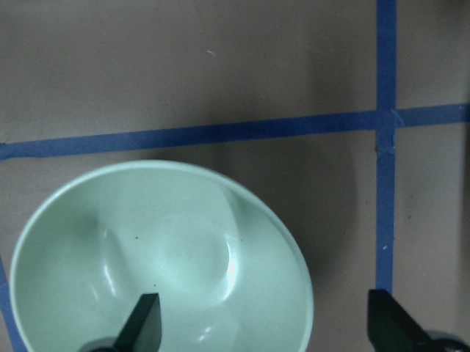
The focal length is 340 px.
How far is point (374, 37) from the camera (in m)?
0.170
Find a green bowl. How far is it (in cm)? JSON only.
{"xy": [175, 230], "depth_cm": 19.4}
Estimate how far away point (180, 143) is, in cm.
18.7
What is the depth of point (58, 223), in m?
0.158
